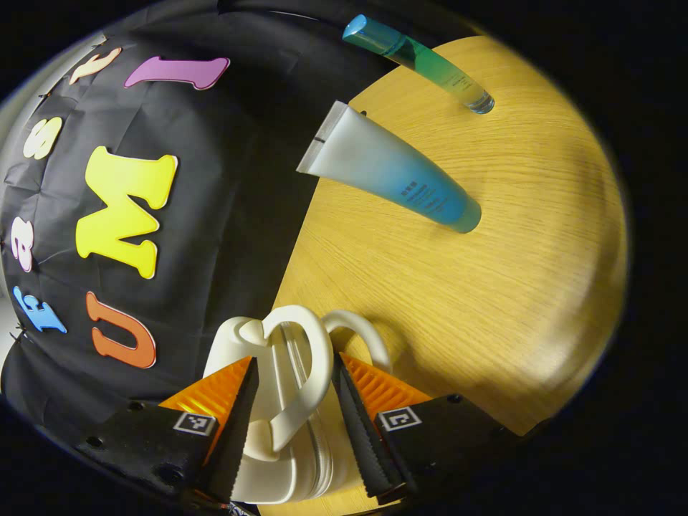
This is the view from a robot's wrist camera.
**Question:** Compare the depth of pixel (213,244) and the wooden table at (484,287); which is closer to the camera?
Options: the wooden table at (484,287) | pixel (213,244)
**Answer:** the wooden table at (484,287)

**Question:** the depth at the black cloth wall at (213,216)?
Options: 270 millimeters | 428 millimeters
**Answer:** 428 millimeters

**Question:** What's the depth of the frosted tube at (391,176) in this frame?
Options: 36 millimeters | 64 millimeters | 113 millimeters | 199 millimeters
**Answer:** 113 millimeters

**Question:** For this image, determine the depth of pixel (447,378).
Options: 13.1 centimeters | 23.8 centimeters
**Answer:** 13.1 centimeters

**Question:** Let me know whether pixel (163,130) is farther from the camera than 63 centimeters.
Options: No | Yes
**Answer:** No

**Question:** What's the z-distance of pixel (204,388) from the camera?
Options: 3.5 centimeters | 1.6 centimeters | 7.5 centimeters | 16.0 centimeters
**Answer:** 7.5 centimeters

